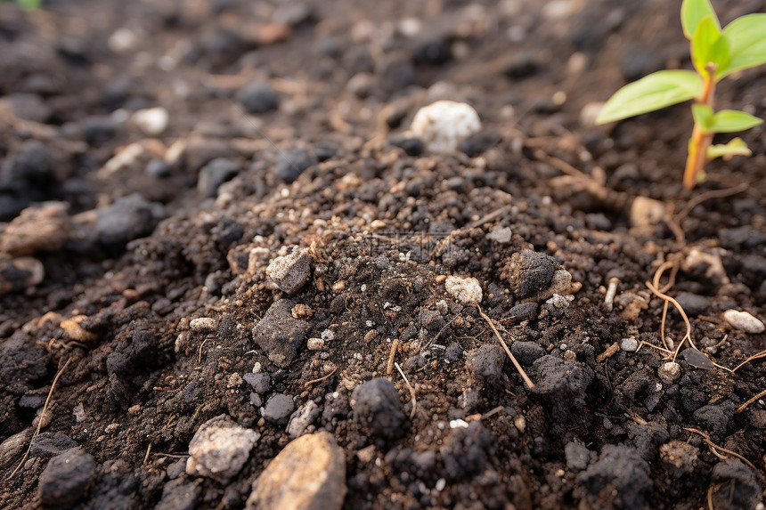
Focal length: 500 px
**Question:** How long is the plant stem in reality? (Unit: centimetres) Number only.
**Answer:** 3.8

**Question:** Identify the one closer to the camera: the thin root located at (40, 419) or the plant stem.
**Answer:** thin root

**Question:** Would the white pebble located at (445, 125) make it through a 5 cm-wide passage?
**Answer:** yes

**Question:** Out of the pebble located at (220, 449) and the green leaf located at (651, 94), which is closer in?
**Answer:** pebble

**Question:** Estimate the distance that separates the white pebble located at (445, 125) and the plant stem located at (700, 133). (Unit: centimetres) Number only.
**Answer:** 7.4

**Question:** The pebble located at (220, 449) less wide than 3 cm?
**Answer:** yes

